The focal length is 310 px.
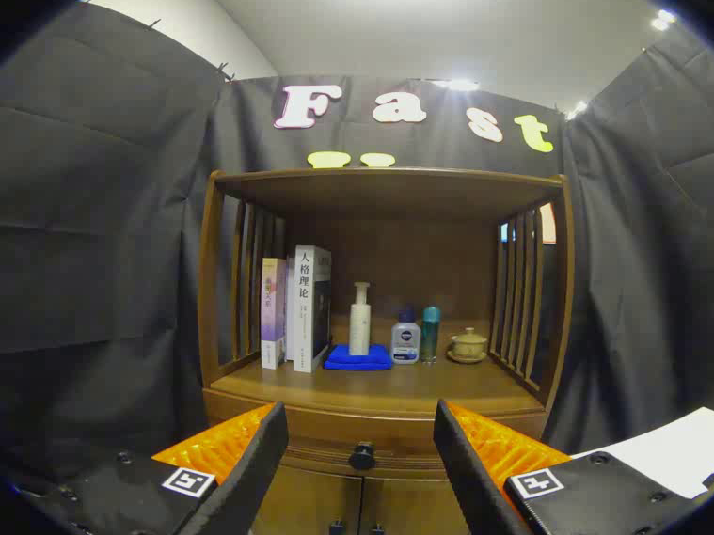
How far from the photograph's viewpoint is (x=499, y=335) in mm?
656

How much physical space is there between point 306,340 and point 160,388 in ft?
2.231

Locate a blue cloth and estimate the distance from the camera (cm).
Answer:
(358, 363), 57.6 cm

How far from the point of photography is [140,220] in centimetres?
87.2

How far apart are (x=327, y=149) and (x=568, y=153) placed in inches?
47.74

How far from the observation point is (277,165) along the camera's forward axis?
3.863 ft

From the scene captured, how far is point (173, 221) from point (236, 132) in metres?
0.564

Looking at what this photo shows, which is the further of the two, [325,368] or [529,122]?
[529,122]

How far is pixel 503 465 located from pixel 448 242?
0.704 m

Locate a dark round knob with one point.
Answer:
(362, 455)

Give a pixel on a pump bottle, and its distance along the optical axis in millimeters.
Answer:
(359,318), 646 millimeters

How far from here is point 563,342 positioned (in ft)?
1.153

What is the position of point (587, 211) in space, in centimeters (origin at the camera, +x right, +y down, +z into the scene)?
(101.8, -30.9, 107.4)

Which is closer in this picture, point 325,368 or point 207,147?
point 325,368

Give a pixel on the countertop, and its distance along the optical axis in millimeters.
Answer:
(408, 391), 464 millimeters

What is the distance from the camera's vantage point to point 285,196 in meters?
0.553

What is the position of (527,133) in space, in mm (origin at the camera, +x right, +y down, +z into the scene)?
(852, -805, 1258)

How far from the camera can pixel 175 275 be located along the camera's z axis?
939mm

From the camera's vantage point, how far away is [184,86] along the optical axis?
3.379 feet

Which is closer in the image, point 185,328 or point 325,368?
point 325,368

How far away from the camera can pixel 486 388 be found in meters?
0.456

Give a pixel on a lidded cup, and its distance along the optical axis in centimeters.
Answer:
(469,346), 60.7 centimeters

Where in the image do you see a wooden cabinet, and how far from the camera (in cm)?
(380, 508), 35.4 cm
